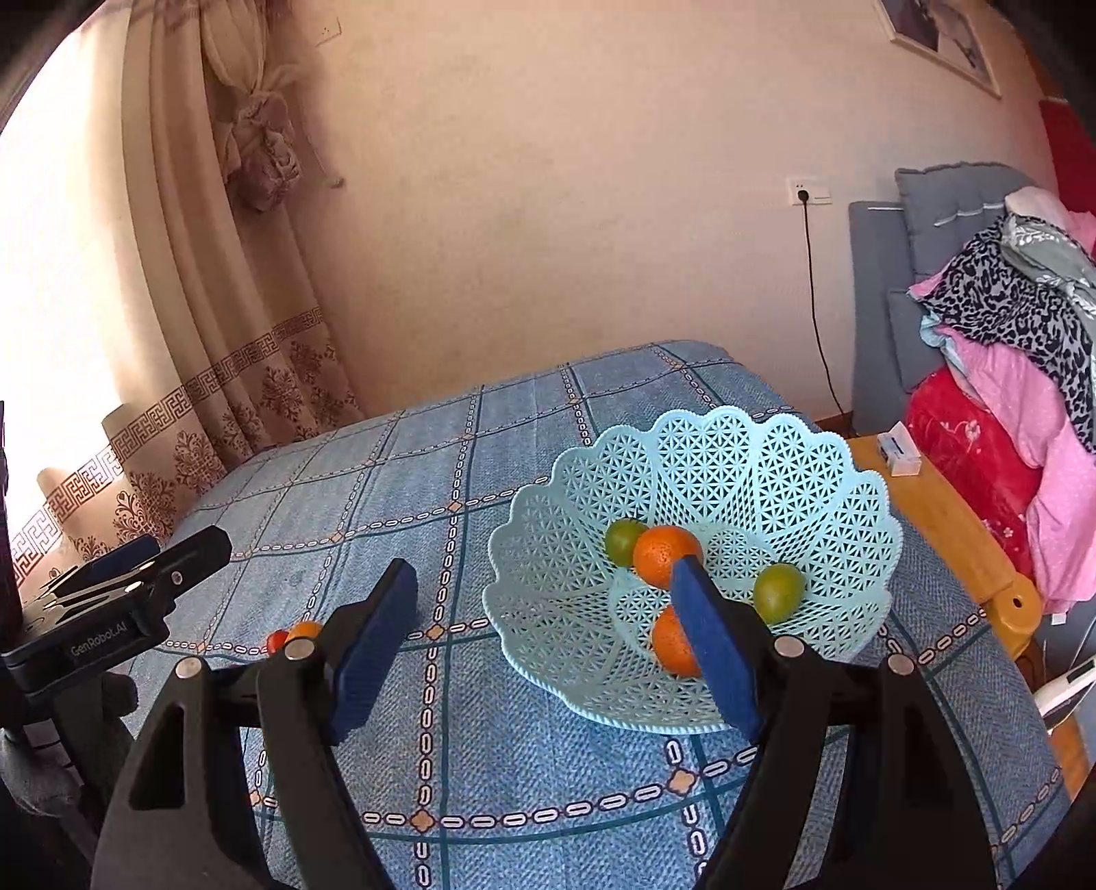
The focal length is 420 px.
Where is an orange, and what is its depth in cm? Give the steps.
Location: (659, 545)
Edges: (638, 575), (690, 532)
Apparent span = √((690 - 638)² + (575 - 532)²) = 67 px
True span ≈ 3.6 cm
Depth = focal length × true span / apparent span = 420 × 3.6 / 67 = 22.6 cm
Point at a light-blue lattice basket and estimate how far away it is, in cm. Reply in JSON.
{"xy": [766, 492], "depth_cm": 24.5}
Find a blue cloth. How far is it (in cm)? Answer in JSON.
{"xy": [473, 780], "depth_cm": 16.4}
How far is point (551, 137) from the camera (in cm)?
90.0
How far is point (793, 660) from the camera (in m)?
0.065
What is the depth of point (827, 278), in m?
1.079
